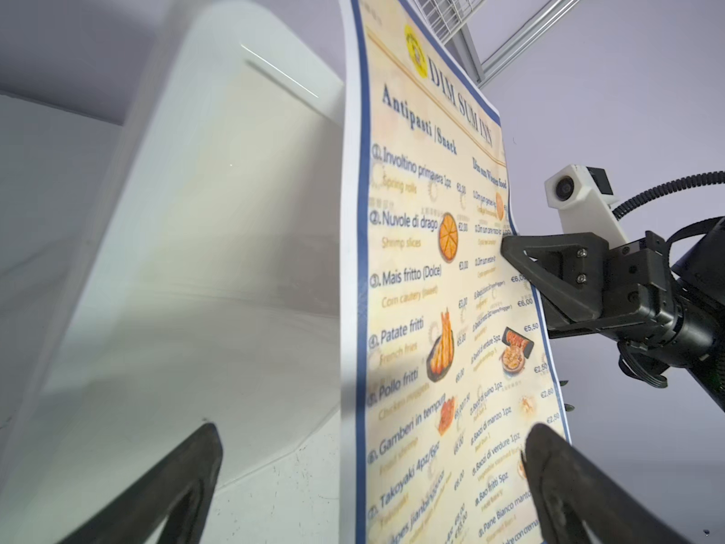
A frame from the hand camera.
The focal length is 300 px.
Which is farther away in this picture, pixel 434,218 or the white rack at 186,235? pixel 434,218
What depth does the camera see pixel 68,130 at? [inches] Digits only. 13.3
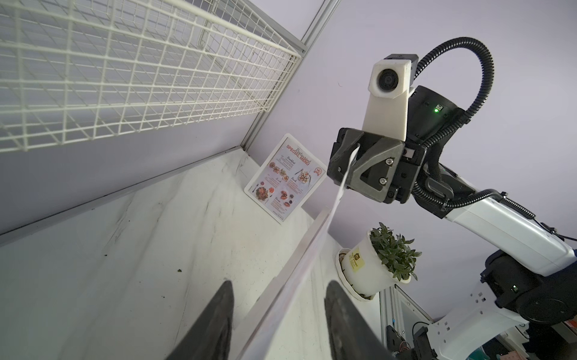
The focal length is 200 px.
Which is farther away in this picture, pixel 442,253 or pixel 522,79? pixel 442,253
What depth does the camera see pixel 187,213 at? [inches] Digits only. 18.5
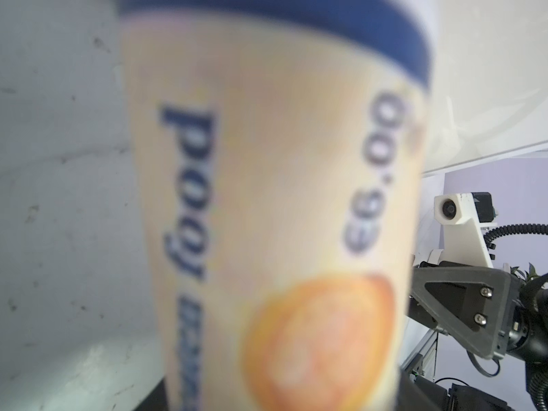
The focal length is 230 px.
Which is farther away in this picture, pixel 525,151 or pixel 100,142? pixel 525,151
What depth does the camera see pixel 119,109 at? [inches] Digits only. 4.0
